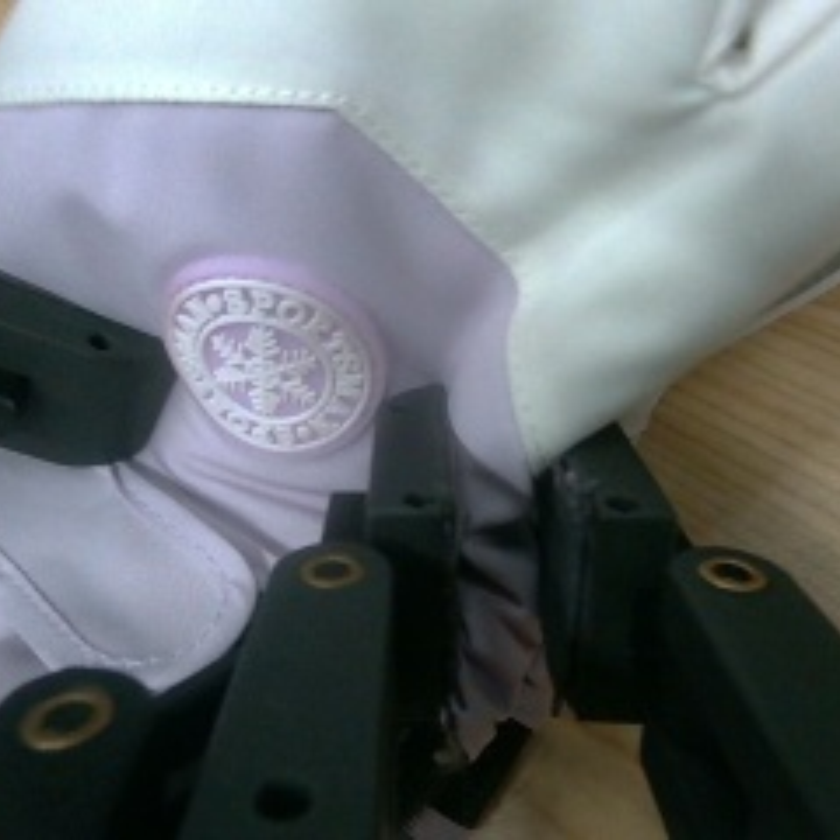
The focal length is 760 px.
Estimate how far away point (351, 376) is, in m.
0.091
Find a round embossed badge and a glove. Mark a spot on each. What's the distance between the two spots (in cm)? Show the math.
Round embossed badge: at (274, 358), depth ≈ 8.9 cm
Glove: at (491, 201), depth ≈ 7.9 cm
Gap across the image ≈ 2.9 cm
Depth gap = 8.9 - 7.9 = 1.0 cm
Distance = √(gap across the image² + depth gap²) = √(2.9² + 1.0²) = 3.1 cm
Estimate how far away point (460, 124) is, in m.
0.076
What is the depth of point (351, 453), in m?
0.100
